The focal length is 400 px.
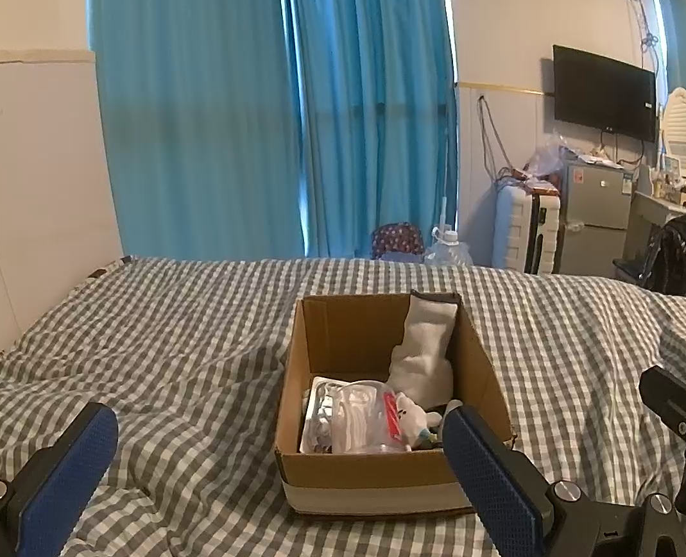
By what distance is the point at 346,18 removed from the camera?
6.392ft

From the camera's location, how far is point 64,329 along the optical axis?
0.511 meters

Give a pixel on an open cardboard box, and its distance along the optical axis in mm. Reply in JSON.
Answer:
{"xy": [362, 475], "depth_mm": 264}

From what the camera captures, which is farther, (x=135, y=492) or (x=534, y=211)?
(x=534, y=211)

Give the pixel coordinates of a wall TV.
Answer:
[606,93]

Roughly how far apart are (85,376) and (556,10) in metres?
2.587

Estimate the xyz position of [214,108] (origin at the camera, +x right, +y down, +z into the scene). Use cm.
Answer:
(-44.1, -61.8, 127.4)

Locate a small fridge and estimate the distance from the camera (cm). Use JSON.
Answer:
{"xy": [593, 215], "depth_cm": 166.4}

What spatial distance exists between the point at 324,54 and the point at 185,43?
1.204 meters

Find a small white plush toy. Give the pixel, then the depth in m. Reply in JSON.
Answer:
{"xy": [417, 417], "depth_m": 0.348}

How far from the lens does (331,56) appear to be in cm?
204.2

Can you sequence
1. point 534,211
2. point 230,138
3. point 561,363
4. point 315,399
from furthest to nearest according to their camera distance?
point 534,211, point 230,138, point 561,363, point 315,399

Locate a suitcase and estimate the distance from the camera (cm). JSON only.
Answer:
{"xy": [526, 231], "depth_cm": 173.9}

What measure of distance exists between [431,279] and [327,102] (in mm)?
1829

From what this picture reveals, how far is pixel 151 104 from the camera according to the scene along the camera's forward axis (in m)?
0.931

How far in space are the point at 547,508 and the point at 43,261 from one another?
0.754 metres

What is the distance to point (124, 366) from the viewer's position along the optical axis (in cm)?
46.3

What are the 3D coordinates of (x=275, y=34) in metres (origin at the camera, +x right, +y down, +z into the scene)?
(-0.307, -1.302, 1.794)

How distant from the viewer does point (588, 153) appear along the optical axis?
1779 mm

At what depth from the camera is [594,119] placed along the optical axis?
5.775ft

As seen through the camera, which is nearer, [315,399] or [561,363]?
[315,399]

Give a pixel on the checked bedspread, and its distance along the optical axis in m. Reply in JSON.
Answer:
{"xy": [192, 356], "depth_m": 0.498}

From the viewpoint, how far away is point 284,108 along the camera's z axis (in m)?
1.978
